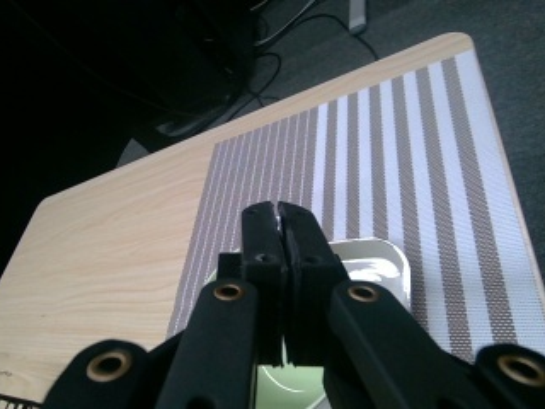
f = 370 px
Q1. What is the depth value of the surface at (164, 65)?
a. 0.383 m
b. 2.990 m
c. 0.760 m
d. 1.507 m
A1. d.

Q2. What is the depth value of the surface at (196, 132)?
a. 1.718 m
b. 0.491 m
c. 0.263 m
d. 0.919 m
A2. a.

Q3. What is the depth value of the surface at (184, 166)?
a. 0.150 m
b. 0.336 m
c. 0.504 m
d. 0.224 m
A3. c.

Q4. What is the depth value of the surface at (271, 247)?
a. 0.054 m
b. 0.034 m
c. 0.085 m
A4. c.

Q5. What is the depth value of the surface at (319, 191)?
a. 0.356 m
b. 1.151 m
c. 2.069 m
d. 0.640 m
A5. a.

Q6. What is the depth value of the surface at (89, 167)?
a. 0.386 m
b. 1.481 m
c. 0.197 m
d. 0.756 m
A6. b.

